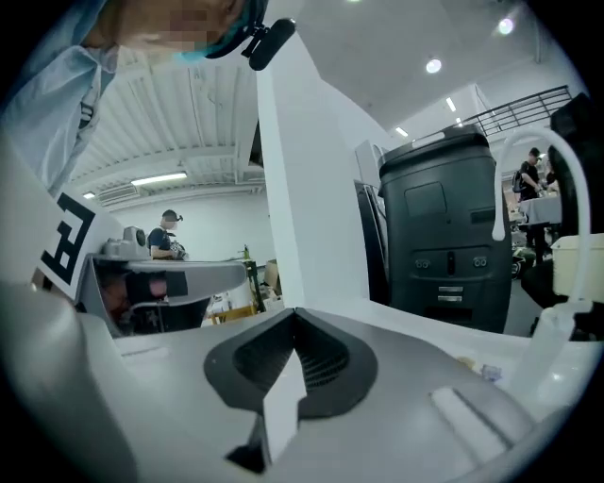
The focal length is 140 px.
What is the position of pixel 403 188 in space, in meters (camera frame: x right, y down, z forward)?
(0.422, -0.205, 0.501)

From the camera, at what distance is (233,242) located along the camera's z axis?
3327 mm

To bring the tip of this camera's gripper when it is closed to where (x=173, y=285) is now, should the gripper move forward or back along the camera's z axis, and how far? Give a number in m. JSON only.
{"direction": "back", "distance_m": 0.027}

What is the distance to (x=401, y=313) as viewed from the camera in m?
0.277

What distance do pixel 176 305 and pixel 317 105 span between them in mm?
619

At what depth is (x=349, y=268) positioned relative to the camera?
39.3 cm

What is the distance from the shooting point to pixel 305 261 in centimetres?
33.7

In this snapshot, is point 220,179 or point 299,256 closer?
point 299,256

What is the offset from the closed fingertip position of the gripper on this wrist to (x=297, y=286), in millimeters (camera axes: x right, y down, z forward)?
(-3, 73, 251)

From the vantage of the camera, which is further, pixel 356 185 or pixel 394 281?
pixel 356 185

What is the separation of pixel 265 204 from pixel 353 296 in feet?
11.991

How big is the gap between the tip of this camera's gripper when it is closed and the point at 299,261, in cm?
22.5

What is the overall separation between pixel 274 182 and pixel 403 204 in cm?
51.8

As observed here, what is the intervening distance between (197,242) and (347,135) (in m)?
3.727

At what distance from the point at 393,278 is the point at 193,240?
12.510 feet

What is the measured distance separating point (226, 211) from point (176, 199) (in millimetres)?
1321

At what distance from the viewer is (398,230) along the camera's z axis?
0.549 metres

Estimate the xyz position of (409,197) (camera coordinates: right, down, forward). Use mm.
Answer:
(434, -162, 486)

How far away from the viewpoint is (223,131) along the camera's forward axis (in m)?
1.763

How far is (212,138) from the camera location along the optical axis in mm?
1836

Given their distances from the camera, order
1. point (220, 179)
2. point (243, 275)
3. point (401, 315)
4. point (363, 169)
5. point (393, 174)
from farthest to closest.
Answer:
point (220, 179)
point (363, 169)
point (393, 174)
point (401, 315)
point (243, 275)

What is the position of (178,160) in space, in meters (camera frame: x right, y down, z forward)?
(-2.052, -1.287, 1.775)

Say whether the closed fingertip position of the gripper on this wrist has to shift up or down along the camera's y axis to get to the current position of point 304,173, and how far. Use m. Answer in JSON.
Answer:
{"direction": "up", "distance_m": 0.220}

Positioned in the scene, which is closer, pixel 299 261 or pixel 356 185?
pixel 299 261

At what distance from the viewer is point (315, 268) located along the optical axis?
1.141ft

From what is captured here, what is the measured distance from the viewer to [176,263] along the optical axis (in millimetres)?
86

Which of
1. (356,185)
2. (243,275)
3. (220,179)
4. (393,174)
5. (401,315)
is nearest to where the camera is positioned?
(243,275)
